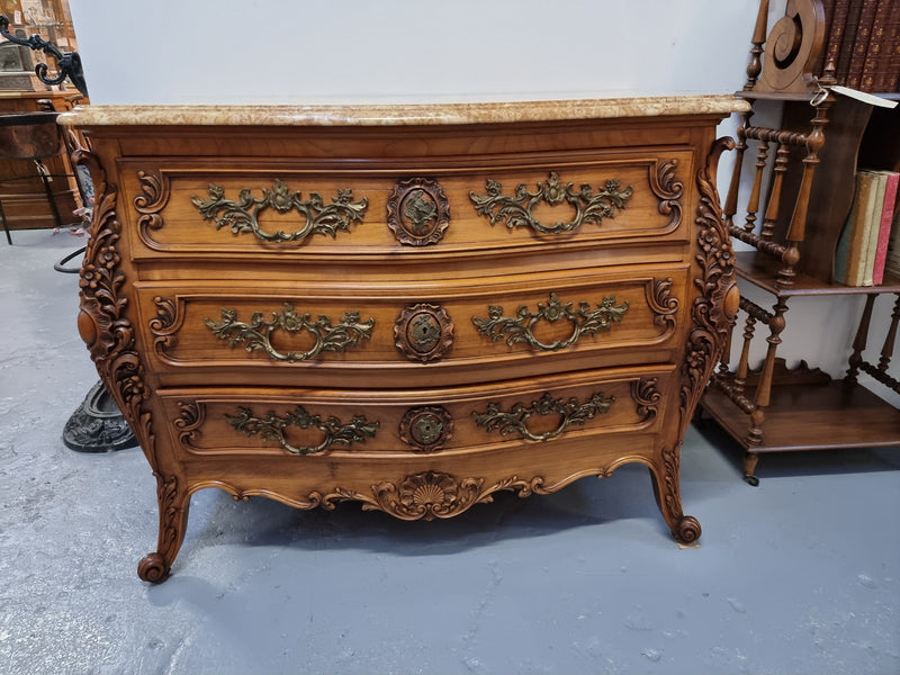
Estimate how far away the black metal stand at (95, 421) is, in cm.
205.5
